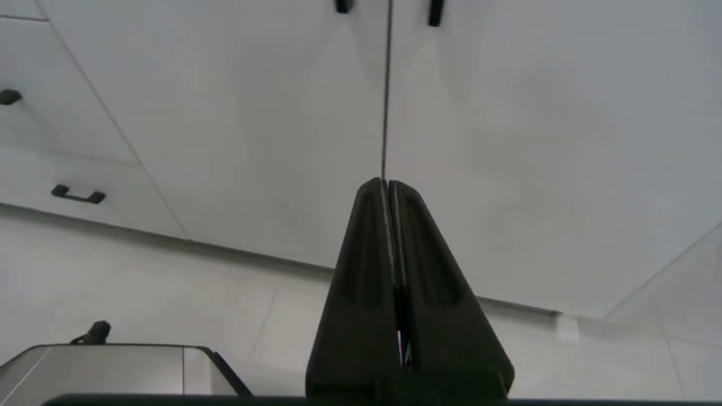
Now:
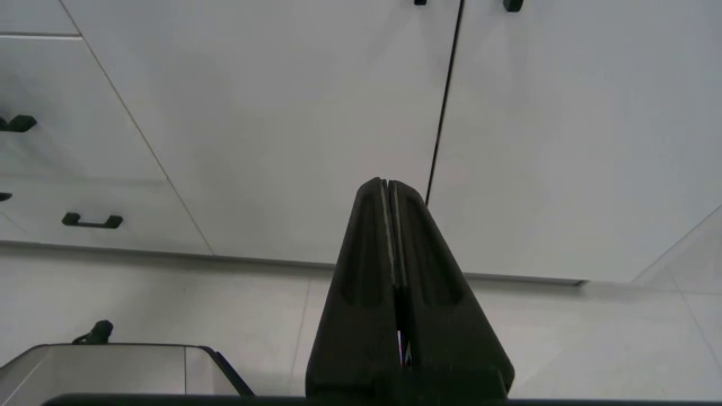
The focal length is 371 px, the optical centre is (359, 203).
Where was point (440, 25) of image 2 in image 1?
[371, 35]
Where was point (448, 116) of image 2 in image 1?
[391, 127]
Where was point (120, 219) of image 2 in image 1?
[102, 195]
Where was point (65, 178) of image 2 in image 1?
[51, 152]
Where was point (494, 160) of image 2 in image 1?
[443, 176]
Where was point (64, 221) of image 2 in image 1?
[54, 192]
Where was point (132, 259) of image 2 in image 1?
[121, 235]
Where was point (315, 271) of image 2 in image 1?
[284, 266]
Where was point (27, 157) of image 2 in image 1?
[17, 129]
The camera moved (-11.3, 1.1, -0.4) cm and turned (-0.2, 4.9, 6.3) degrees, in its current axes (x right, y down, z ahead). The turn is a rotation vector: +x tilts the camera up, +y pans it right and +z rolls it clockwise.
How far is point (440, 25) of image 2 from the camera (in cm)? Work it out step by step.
Match in image 1: (371, 35)
Lens distortion: small
Corrected for the turn = (371, 35) rotated by (0.2, -4.9, -6.3) degrees = (321, 34)
Disparity in x = 321 - 440 = -119 px
Pixels from centre = 321 - 359 = -38 px
Depth = (focal length * move right - pixels from centre * move ahead) / disparity = (371 * (-11.3) - (-38) * (-0.4)) / (-119) = (-4192.3 - 15.2) / (-119) = -4207.5 / (-119) = 35.4 cm
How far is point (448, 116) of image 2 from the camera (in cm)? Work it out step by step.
Match in image 1: (391, 127)
Lens distortion: small
Corrected for the turn = (391, 127) rotated by (0.2, -4.9, -6.3) degrees = (351, 125)
Disparity in x = 351 - 448 = -97 px
Pixels from centre = 351 - 359 = -8 px
Depth = (focal length * move right - pixels from centre * move ahead) / disparity = (371 * (-11.3) - (-8) * (-0.4)) / (-97) = (-4192.3 - 3.2) / (-97) = -4195.5 / (-97) = 43.3 cm
